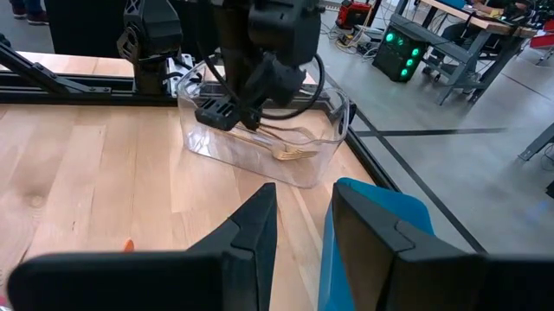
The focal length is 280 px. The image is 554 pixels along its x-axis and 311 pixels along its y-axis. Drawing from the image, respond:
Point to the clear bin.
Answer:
[259,164]

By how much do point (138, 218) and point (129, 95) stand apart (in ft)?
0.85

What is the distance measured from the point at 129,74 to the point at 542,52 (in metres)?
5.52

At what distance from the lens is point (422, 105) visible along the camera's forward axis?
285.6 cm

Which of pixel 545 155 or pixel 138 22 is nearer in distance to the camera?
pixel 138 22

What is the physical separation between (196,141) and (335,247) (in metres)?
0.28

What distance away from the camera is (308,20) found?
0.953 ft

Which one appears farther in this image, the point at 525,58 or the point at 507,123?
the point at 525,58

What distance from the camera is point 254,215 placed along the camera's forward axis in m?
0.08

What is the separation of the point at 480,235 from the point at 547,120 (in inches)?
102.39

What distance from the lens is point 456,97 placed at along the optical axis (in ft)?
10.57

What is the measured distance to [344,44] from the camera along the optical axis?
12.389ft

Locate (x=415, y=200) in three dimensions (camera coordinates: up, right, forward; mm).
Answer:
(-63, 187, 375)

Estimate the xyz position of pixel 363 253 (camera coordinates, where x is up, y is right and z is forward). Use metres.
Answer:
(-0.027, 0.024, 0.077)

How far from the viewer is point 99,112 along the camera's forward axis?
48.0 centimetres

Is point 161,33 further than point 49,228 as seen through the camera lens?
Yes

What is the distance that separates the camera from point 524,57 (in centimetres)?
409.1

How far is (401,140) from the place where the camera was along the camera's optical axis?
7.353ft
